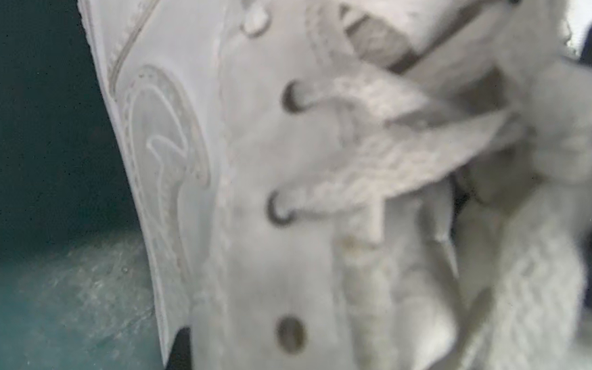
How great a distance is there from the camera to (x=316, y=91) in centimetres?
6.7

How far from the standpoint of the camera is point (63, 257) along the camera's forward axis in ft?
0.471

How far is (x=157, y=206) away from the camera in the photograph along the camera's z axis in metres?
0.103

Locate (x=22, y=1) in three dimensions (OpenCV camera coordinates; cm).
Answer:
(-8.2, -5.1, 11.9)

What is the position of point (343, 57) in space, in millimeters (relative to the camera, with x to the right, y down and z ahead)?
(7, -18, 68)

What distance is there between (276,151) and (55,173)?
0.334 ft

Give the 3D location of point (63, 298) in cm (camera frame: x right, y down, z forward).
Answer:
(-7.7, 3.5, 14.7)

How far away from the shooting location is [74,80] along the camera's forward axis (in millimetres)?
131

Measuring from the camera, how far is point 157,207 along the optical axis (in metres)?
0.103

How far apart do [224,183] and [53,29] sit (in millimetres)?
96

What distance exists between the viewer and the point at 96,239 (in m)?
0.147

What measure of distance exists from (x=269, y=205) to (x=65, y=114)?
99mm

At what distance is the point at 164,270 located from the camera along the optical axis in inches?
4.47

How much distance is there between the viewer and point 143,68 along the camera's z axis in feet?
0.304

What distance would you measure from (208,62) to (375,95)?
0.030 meters

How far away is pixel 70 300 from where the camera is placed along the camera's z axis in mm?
148
